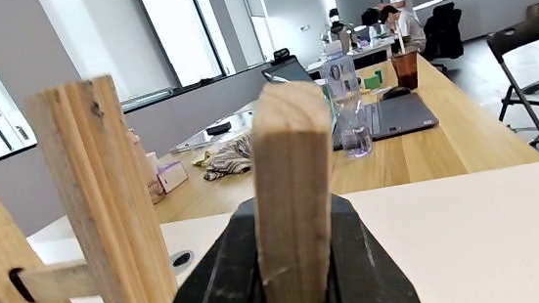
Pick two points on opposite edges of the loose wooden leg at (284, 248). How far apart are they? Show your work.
True size ≈ 1.4 cm
Opposite edges: (257, 248), (330, 248)
Apparent size = 330 − 257 = 73 px
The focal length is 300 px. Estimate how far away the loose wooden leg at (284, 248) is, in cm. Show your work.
Depth = focal length × true size / apparent size = 300 × 1.4 / 73 = 5.8 cm
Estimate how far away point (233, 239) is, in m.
0.068
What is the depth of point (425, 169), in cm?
48.7
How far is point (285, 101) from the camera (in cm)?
6.2
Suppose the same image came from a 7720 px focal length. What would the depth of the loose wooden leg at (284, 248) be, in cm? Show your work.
Depth = focal length × true size / apparent size = 7720 × 1.4 / 73 = 148.1 cm
